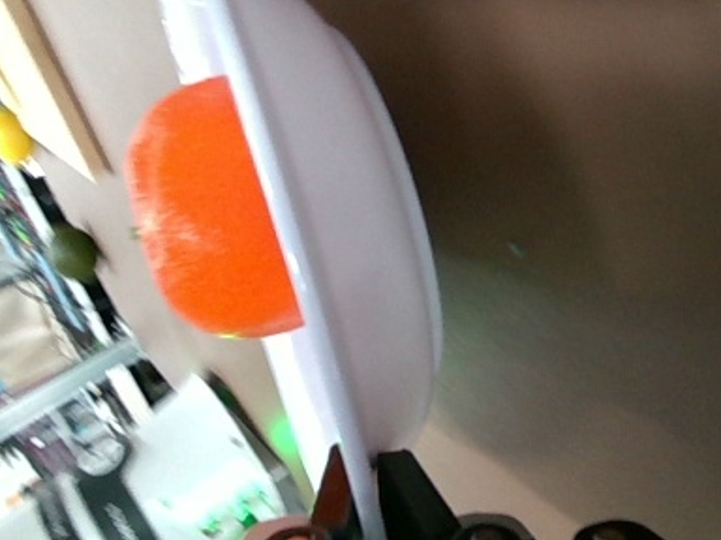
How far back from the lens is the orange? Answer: about 15.8 cm
